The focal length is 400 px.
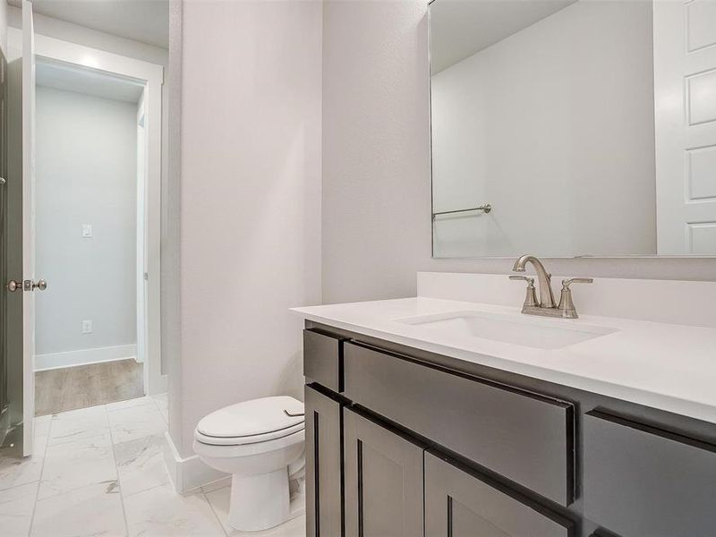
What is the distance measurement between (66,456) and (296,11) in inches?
99.8

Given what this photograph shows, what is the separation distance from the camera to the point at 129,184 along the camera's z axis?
3.99 m

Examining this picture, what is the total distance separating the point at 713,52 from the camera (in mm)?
860

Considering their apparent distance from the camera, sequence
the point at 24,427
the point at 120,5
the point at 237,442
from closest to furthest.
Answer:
1. the point at 237,442
2. the point at 24,427
3. the point at 120,5

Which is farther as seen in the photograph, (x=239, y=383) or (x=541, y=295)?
(x=239, y=383)

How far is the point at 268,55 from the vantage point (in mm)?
1989

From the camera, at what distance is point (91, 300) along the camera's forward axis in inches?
153

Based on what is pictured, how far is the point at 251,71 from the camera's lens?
6.35ft

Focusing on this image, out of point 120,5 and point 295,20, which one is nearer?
point 295,20

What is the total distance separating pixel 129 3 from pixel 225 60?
1.27 m

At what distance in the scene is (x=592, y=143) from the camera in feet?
3.52

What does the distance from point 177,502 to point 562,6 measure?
2.23 m

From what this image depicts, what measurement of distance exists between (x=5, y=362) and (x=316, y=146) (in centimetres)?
220

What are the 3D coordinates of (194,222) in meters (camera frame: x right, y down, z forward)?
(-0.71, -0.20, 1.79)

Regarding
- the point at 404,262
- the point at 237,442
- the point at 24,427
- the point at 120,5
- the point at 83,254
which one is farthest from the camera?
the point at 83,254

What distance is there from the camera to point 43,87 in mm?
3601

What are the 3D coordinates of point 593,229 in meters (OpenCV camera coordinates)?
(0.64, -0.11, 1.06)

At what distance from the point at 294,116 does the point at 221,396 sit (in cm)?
142

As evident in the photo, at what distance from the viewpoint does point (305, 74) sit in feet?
7.01

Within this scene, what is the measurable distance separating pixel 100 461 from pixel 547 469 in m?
2.20

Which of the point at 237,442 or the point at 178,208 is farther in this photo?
the point at 178,208

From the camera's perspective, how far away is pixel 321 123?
220 centimetres

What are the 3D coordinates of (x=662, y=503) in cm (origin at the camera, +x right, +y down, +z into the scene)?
(36, 27, 45)
